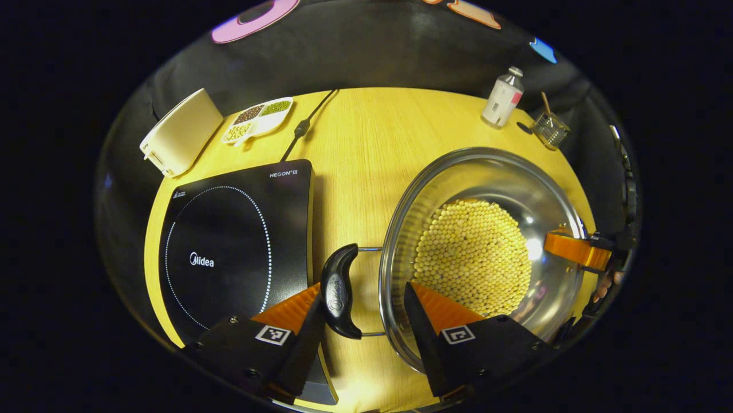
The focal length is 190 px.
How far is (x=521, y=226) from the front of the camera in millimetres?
181

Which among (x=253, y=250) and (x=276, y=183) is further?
(x=276, y=183)

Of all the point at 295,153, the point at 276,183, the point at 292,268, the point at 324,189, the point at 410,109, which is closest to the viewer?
the point at 292,268

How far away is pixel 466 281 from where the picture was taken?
16.7cm

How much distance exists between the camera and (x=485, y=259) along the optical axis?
175 mm

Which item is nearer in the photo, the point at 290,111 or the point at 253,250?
the point at 253,250

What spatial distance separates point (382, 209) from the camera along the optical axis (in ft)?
0.727

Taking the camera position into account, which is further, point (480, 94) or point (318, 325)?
point (480, 94)

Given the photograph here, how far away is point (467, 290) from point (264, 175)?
0.275 metres

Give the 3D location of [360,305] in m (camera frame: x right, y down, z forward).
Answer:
(-0.007, 0.117, 0.172)

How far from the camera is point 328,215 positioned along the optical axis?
218mm

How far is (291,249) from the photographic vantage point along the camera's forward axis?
0.496ft

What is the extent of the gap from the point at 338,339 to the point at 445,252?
0.162m

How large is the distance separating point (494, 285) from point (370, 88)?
51.7 cm

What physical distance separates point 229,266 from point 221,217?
6.8 centimetres

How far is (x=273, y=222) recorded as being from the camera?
0.533 ft

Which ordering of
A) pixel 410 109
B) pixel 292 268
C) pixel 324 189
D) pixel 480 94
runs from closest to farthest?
pixel 292 268 → pixel 324 189 → pixel 410 109 → pixel 480 94

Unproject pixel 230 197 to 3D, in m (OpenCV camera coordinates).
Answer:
(-0.164, -0.017, 0.176)

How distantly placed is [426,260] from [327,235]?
4.57 inches

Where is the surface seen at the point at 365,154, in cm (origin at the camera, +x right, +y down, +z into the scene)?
(-0.2, -9.3, 26.1)

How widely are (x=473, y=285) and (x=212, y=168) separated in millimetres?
476

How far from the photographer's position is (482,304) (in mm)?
151

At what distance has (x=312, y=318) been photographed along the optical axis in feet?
0.298
